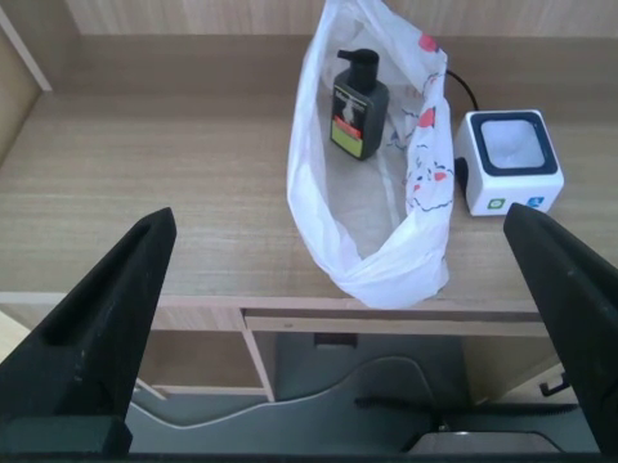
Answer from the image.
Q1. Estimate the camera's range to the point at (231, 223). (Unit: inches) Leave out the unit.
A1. 19

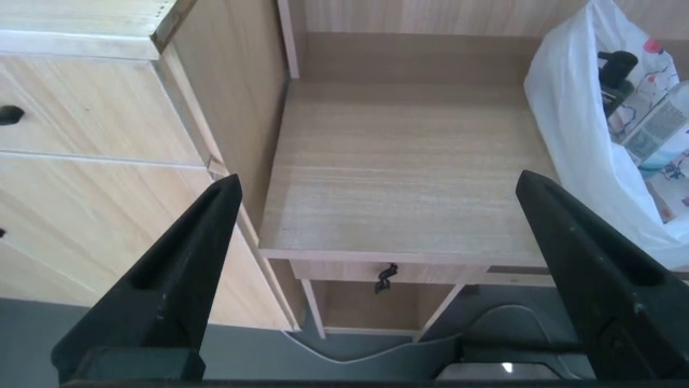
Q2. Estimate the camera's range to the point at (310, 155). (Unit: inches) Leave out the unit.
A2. 20

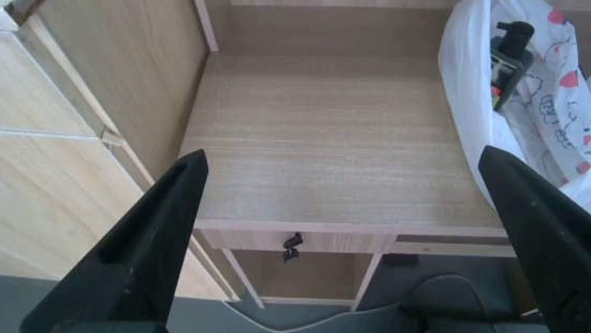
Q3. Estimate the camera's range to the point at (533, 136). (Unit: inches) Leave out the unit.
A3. 19

